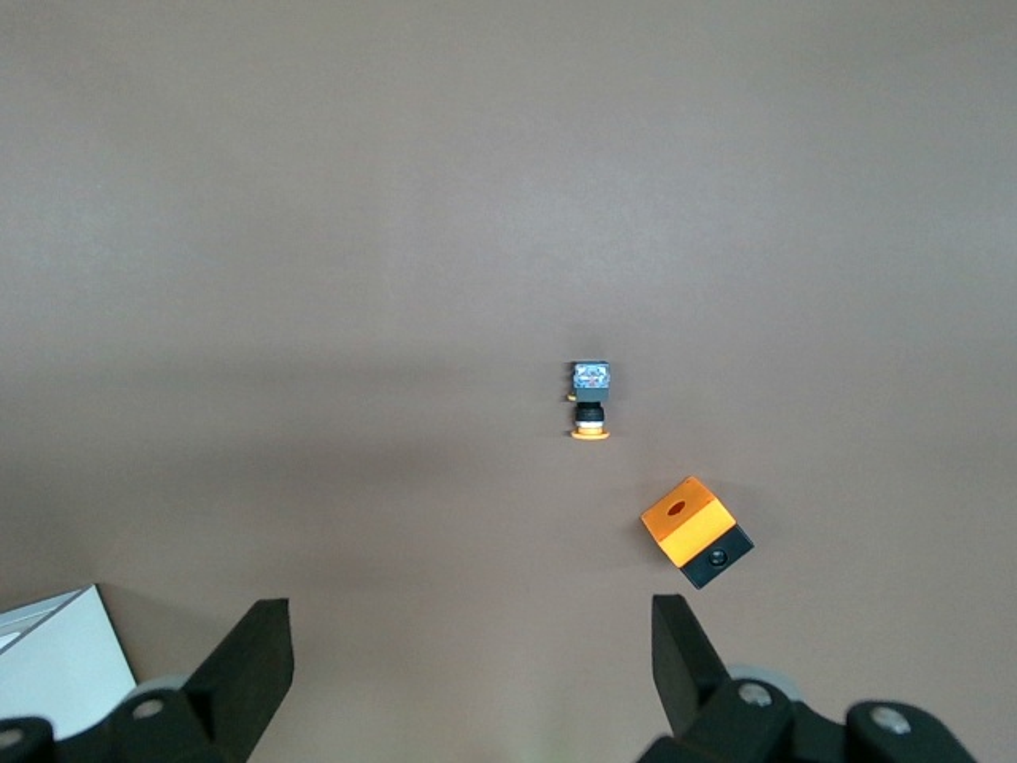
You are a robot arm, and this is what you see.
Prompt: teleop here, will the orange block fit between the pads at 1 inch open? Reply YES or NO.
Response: NO

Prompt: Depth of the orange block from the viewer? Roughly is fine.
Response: 23 inches

